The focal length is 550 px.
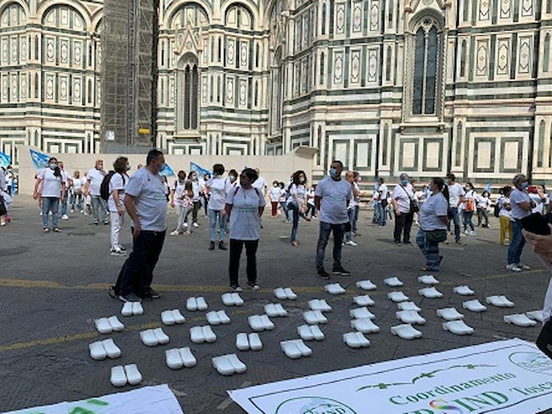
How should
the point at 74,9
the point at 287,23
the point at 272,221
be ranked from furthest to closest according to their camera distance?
the point at 74,9, the point at 287,23, the point at 272,221

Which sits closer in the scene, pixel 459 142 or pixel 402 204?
pixel 402 204

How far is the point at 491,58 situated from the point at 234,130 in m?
16.5

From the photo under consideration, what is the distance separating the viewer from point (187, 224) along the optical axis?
14.3m

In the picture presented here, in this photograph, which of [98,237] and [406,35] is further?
[406,35]

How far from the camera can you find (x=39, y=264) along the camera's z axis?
28.2ft

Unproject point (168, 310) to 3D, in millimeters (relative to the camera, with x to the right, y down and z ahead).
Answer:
(-1155, 1119, 5966)

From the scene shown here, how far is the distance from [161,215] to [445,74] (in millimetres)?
21619

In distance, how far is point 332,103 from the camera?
2750 cm

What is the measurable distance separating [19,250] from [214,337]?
6451 millimetres

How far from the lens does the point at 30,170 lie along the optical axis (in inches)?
1193

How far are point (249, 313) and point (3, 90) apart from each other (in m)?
38.2

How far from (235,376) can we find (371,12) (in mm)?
25045

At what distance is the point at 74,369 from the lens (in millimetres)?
4258

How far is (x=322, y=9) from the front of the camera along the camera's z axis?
89.2ft

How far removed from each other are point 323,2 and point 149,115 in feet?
44.4

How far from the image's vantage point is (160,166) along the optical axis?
6.68 metres

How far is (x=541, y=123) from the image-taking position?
929 inches

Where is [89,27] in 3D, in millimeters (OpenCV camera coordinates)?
(-13059, -12535, 38624)

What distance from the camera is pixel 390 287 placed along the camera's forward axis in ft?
25.0

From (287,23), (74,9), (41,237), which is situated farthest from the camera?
(74,9)

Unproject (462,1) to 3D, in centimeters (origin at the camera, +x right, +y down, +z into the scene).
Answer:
(827, -911, 2469)

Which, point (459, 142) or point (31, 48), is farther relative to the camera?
point (31, 48)
